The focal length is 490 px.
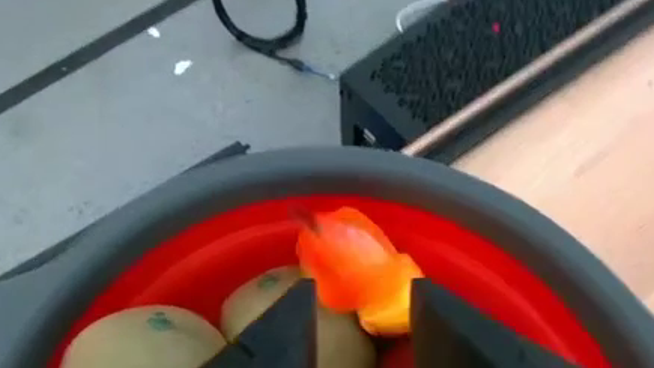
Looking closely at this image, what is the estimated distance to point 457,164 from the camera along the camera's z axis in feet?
1.272

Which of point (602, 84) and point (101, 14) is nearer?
point (602, 84)

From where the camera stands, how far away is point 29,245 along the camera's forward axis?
4.202 ft

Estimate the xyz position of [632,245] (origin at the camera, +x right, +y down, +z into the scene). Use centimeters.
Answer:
(22.3, 4.5, 35.6)

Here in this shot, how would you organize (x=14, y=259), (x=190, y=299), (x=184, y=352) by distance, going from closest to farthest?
(x=184, y=352)
(x=190, y=299)
(x=14, y=259)

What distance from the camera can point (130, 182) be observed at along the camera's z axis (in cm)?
134.7

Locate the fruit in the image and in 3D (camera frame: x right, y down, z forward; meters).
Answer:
(155, 349), at (-0.047, 0.045, 0.128)

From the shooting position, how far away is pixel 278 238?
0.168 metres

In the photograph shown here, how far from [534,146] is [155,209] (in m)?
0.330

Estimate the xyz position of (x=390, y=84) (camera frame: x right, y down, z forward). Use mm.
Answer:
(94, -148, 745)

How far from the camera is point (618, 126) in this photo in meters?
0.397

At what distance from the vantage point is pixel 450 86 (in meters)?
0.740

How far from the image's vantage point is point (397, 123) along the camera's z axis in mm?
715

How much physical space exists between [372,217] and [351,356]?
0.148 ft

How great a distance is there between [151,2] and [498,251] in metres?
1.728

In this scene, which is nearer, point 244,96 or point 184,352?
point 184,352

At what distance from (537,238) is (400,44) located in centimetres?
68.2

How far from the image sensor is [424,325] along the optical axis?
9.2 centimetres
